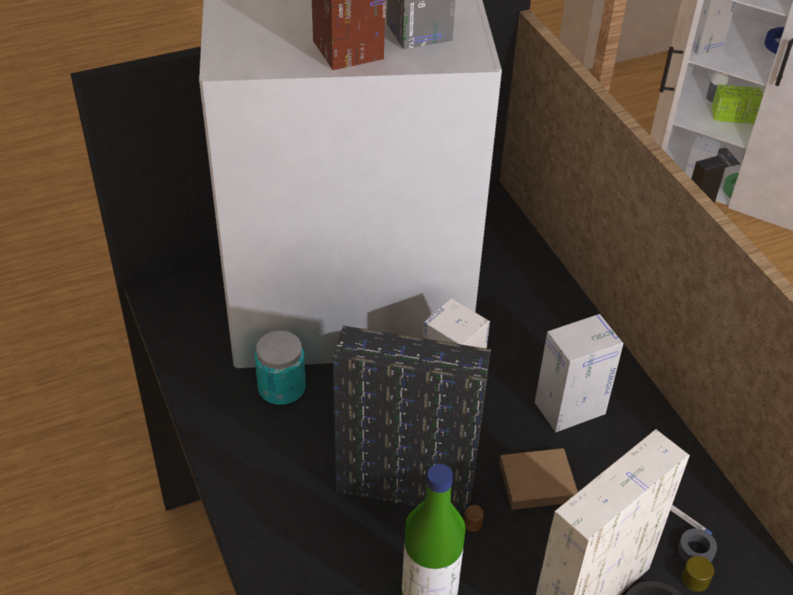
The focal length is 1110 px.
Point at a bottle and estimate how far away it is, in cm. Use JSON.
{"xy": [434, 540], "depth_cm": 137.6}
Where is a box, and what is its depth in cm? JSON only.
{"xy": [537, 478], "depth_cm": 166.6}
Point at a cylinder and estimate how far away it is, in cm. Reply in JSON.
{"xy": [698, 573], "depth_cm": 154.6}
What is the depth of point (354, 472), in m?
1.620
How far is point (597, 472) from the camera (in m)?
1.703
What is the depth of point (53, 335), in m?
2.829
